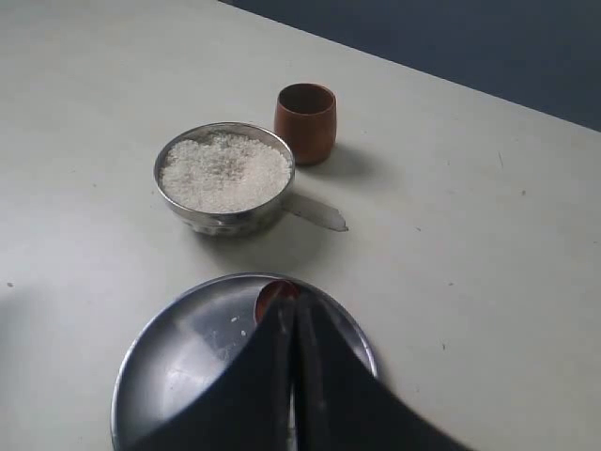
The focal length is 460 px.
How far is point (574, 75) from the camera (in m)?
0.816
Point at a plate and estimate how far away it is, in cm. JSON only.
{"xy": [189, 343], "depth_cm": 38.8}
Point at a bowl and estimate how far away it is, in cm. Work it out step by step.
Position in the image: (238, 223)
Opposite edges: (155, 178), (293, 178)
Apparent span = 293 − 155 = 138 px
Physical span ≈ 13.3 cm
Depth = focal length × physical span ÷ apparent span = 460 × 13.3 ÷ 138 = 44.3 cm
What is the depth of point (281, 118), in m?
0.516
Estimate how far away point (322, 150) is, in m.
0.540
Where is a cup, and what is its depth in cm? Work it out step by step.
Position in the image: (297, 131)
Opposite edges: (305, 84), (305, 163)
Apparent span = 163 − 84 = 79 px
Physical span ≈ 9.4 cm
Depth = focal length × physical span ÷ apparent span = 460 × 9.4 ÷ 79 = 54.7 cm
